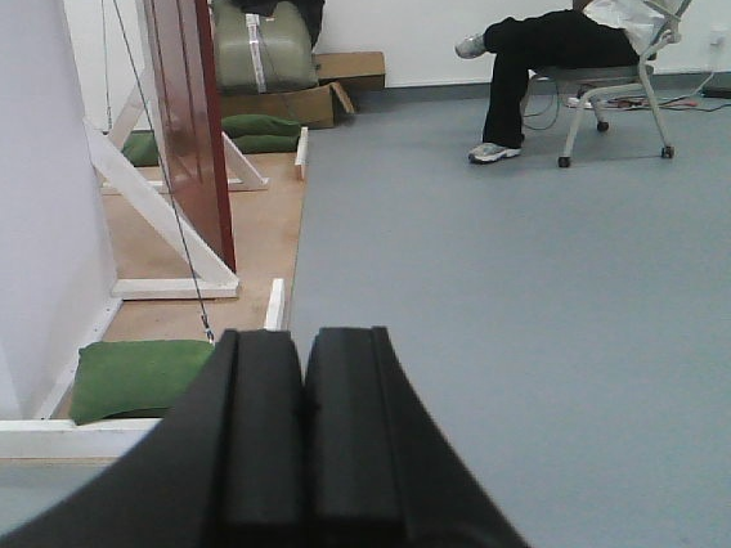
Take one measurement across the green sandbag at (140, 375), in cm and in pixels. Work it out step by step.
Real span ~ 16.2 cm
Edges: (139, 342), (142, 416)
Span in the image = sqrt((142 - 139)**2 + (416 - 342)**2) = 74 px
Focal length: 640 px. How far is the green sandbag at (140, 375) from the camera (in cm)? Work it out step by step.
Distance = focal length * real span / span in the image = 640 * 16.2 / 74 = 140.1 cm
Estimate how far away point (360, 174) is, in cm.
298.5
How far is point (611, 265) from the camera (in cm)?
203.3
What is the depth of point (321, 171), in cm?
306.0
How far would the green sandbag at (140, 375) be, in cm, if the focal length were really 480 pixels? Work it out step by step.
Distance = focal length * real span / span in the image = 480 * 16.2 / 74 = 105.1 cm
